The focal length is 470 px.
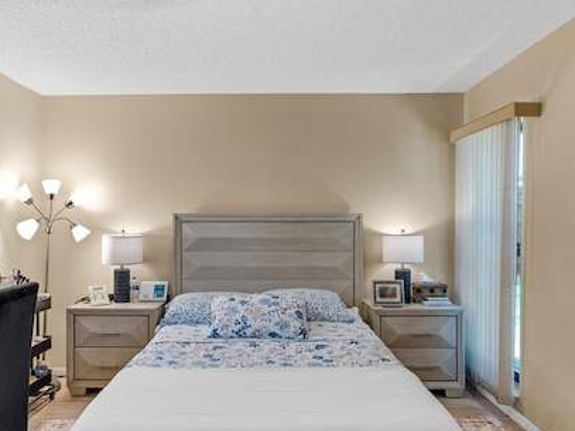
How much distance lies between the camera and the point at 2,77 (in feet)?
11.9

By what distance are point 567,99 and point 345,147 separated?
70.0 inches

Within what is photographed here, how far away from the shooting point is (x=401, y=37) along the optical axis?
2992 mm

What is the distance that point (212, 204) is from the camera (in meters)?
4.19

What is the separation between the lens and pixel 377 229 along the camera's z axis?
4.23 meters

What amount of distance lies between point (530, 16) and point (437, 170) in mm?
1679

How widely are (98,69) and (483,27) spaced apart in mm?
2642

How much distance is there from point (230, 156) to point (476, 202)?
6.77 feet

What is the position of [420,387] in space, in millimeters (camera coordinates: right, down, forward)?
(622, 814, 2233)

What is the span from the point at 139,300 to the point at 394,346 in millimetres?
2155

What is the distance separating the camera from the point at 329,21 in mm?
2733

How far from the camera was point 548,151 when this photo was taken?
118 inches

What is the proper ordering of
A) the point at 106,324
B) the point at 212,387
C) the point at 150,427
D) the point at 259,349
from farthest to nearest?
the point at 106,324
the point at 259,349
the point at 212,387
the point at 150,427

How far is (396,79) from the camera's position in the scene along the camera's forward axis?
152 inches

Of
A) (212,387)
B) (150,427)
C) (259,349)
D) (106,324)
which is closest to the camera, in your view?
(150,427)

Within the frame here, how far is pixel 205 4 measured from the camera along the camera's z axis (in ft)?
8.16

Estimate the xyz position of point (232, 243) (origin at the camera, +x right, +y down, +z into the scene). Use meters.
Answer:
(-0.48, 0.25, 4.06)

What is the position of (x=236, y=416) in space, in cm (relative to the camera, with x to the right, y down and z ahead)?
(-20, 80, 185)

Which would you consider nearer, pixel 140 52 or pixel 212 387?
pixel 212 387

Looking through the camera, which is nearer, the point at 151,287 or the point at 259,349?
the point at 259,349

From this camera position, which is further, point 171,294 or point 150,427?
point 171,294

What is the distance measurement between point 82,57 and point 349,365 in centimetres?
267

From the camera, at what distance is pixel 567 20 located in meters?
2.81
